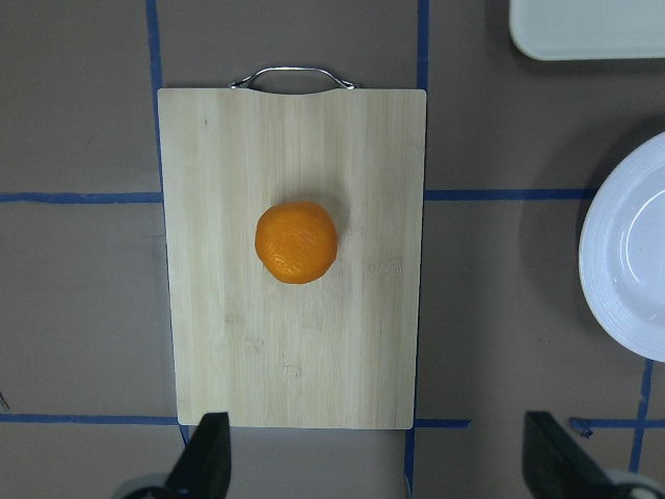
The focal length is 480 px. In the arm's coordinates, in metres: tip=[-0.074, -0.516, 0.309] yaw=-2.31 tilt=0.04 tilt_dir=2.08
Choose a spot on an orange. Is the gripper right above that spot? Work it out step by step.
Orange: at (296, 241)
Where the gripper would land: (354, 262)
Error right in the image ≈ -0.047 m
Error up in the image ≈ 0.031 m
Image right, in the arm's axes = (cos(yaw), sin(yaw)) = (cos(-2.31), sin(-2.31)) = (-0.674, -0.739)
Image up, in the arm's axes = (-sin(yaw), cos(yaw)) = (0.739, -0.674)
Move = error right * image right + error up * image up = -0.047 * (-0.674, -0.739) + 0.031 * (0.739, -0.674) = (0.055, 0.014) m
Target = tip + move = (-0.074, -0.516) + (0.055, 0.014) = (-0.019, -0.502) m
Length of the move = sqrt(0.055^2 + 0.014^2) = 0.057 m
Lined up (within 0.02 m)? 0.057 >= 0.02, so no
